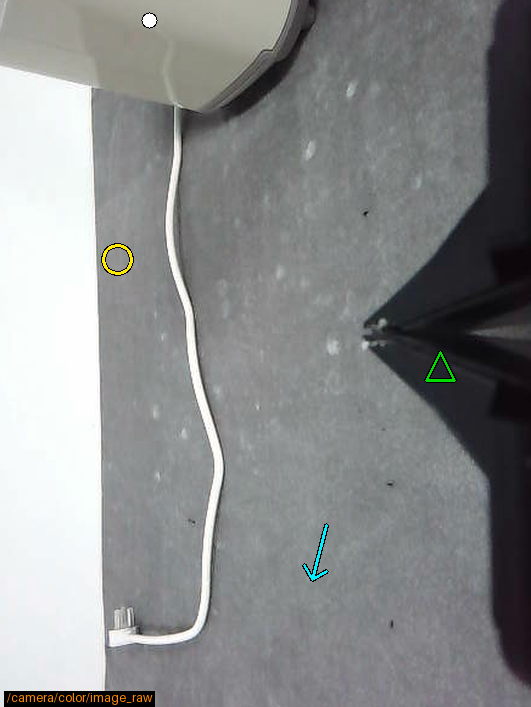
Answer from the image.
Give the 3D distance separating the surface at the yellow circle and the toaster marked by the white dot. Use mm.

393 millimetres

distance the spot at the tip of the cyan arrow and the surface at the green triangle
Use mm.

292 millimetres

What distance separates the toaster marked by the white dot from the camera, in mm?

299 millimetres

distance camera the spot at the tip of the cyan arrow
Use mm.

350 millimetres

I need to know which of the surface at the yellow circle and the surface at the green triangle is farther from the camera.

The surface at the yellow circle

